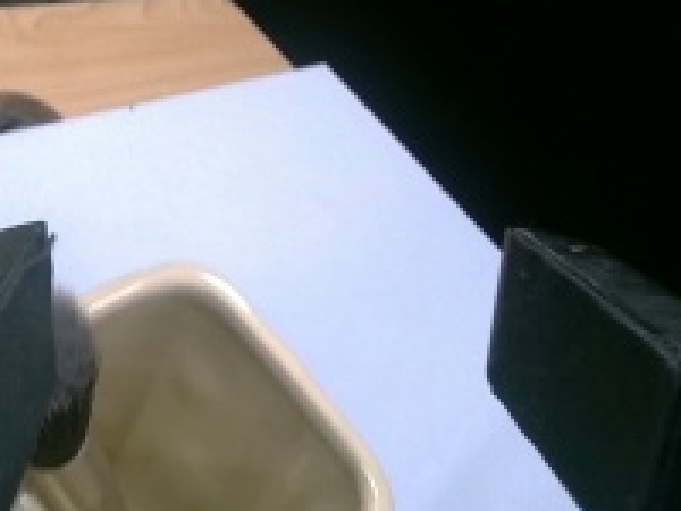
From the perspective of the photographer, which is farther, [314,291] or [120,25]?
[120,25]

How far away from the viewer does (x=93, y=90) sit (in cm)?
40.2

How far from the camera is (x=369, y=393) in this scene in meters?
0.352

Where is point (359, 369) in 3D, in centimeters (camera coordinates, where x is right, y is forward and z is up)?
(0.8, 35.7, -5.4)

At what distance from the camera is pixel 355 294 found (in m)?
0.391

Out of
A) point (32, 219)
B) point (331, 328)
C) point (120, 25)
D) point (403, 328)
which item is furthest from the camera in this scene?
point (120, 25)

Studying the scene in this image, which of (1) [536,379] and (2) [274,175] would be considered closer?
(1) [536,379]

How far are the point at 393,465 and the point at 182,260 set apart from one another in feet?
0.428

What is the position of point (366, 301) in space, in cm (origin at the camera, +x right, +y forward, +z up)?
(1.2, 39.2, -2.4)

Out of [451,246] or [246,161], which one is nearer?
[246,161]

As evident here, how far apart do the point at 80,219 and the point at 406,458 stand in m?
0.181

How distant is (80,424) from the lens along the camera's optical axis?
0.111 meters

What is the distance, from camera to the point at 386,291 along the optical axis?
40.8 centimetres

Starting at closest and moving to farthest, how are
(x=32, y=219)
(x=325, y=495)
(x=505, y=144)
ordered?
(x=325, y=495)
(x=32, y=219)
(x=505, y=144)

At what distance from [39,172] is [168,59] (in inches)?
6.99

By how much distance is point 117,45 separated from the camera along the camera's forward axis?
440 millimetres

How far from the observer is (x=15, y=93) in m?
0.362

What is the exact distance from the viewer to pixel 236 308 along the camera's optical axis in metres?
0.177

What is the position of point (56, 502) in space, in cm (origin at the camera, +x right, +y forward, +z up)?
(-5.0, 12.4, -4.4)

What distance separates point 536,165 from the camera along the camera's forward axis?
1.143 meters

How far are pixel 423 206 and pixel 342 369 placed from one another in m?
0.167

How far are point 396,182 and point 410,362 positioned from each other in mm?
142

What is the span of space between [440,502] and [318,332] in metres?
0.093
